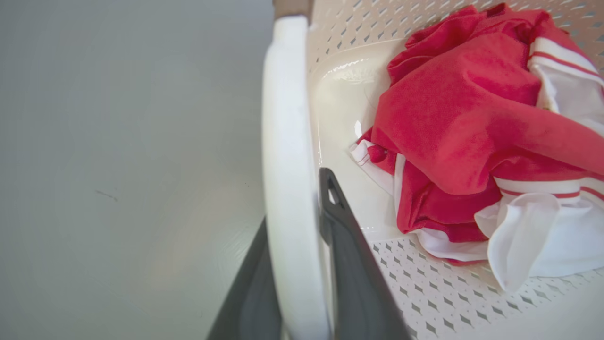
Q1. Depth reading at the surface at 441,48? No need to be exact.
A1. approximately 161 millimeters

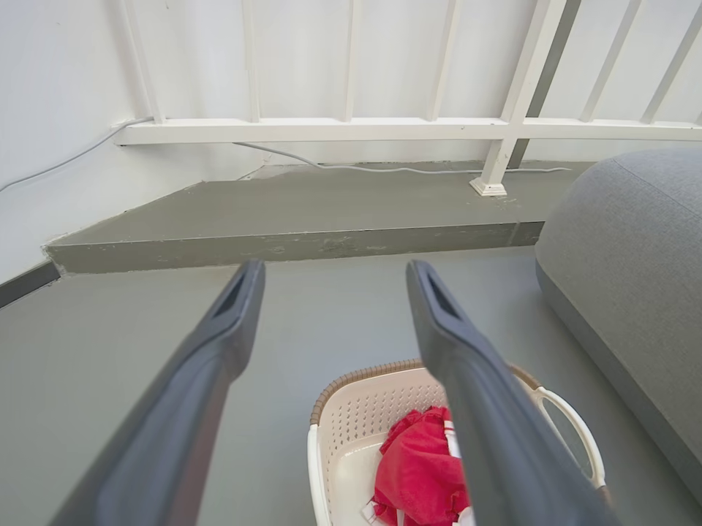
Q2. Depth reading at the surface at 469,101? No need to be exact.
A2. approximately 995 millimeters

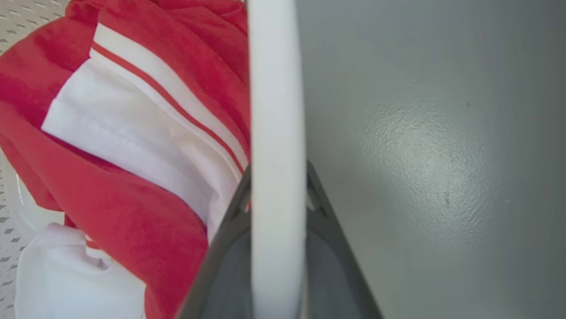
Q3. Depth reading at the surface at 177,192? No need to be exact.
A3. approximately 163 millimeters

